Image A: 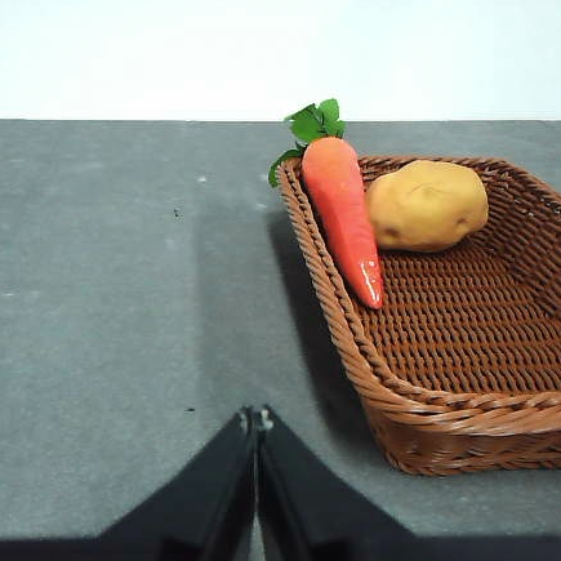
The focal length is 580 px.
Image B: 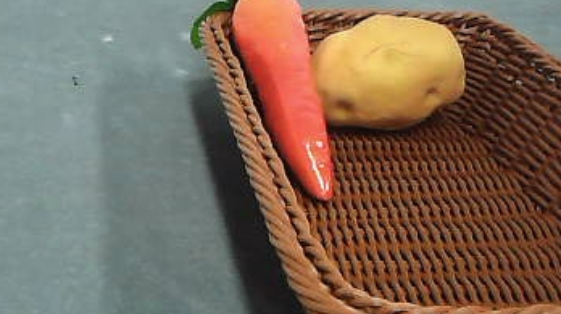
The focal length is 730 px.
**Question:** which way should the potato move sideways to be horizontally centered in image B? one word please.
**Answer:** left

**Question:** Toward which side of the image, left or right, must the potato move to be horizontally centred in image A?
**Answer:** left

